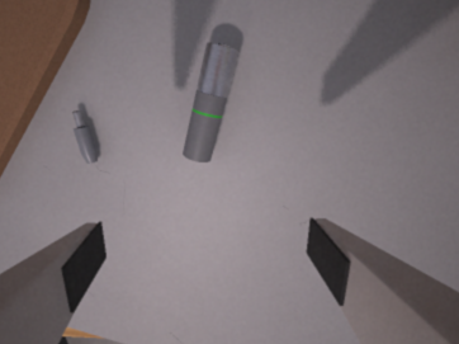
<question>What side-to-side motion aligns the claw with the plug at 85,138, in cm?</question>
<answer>8cm to the left</answer>
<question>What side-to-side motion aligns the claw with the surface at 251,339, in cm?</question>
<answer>4cm to the right</answer>
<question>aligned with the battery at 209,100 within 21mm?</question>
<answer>no</answer>
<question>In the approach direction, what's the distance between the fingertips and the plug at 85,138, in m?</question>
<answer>0.08m</answer>
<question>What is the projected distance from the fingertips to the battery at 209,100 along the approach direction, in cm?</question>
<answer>6cm</answer>
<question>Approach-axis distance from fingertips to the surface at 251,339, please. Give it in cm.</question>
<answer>8cm</answer>
